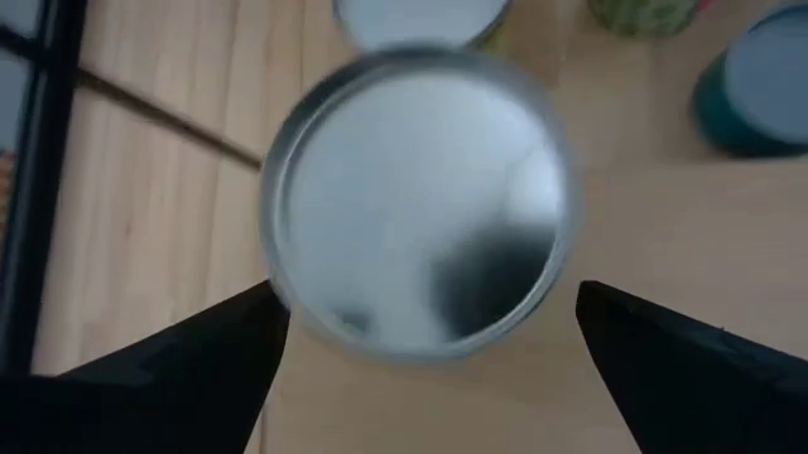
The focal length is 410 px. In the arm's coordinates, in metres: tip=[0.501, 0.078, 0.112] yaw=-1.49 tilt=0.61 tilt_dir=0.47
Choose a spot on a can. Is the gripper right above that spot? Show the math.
Can: pixel (417, 202)
Where the gripper would land: (445, 302)
Offset right in the picture ≈ 0.001 m
Offset up in the picture ≈ 0.017 m
Picture right, in the arm's axes = (cos(yaw), sin(yaw)) = (cos(-1.49), sin(-1.49)) = (0.081, -0.997)
Picture up, in the arm's axes = (-sin(yaw), cos(yaw)) = (0.997, 0.081)
Move = offset right × picture right + offset up × picture up = 0.001 × (0.081, -0.997) + 0.017 × (0.997, 0.081) = (0.017, 0.000) m
New position = tip + move = (0.501, 0.078) + (0.017, 0.000) = (0.518, 0.078) m
Length of the move = √(0.017² + 0.000²) = 0.017 m
Lined up (within 0.02 m)? 0.017 < 0.02, so yes
